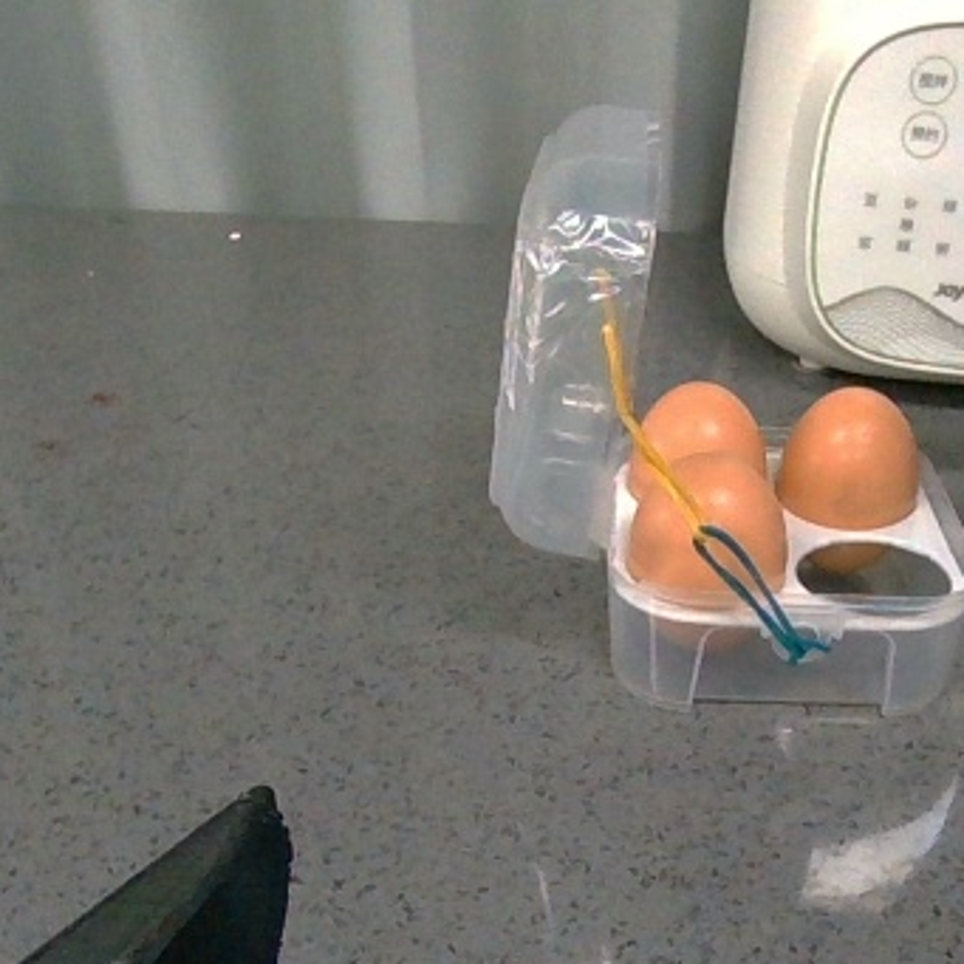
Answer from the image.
jaw tip to the box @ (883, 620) distance (mm):
200
